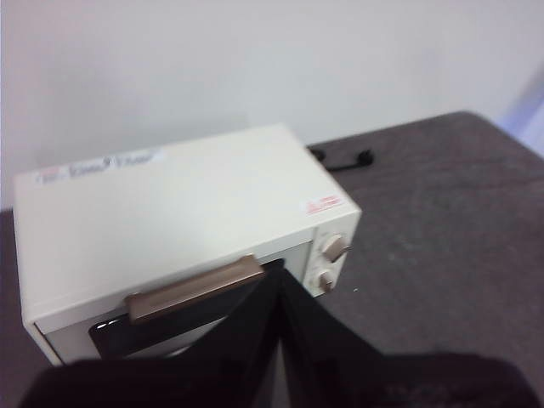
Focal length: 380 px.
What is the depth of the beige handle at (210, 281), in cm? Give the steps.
Physical span: about 13.5 cm
Opposite edges: (127, 310), (260, 265)
Span in the image = sqrt((260 - 127)^2 + (310 - 265)^2) = 140 px
Distance = focal length * physical span / span in the image = 380 * 13.5 / 140 = 36.6 cm
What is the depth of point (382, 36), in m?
0.796
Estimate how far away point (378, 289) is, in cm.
64.0
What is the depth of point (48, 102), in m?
0.594
